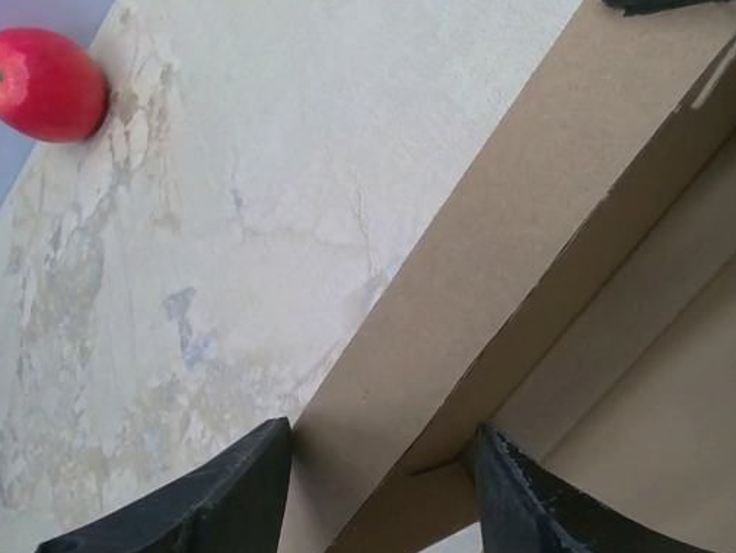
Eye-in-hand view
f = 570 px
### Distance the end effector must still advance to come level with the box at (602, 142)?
1.7 cm

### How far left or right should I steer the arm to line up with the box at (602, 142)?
right 4.4 cm

